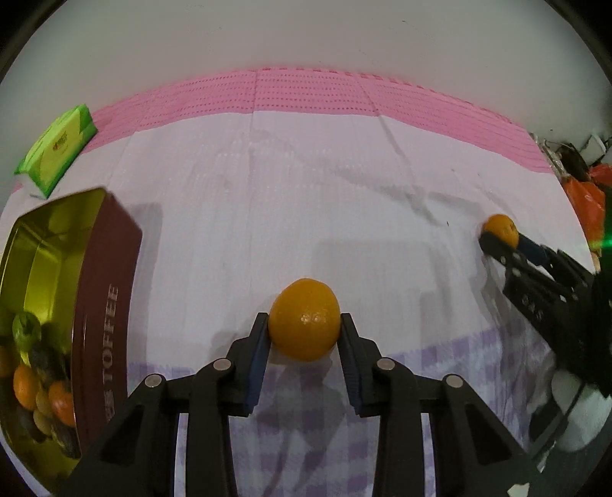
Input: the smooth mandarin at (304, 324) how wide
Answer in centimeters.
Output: 3.4
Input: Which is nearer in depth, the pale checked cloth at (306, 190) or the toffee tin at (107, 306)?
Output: toffee tin
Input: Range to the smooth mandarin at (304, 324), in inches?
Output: 4.1
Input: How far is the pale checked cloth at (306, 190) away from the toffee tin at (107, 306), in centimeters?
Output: 15.9
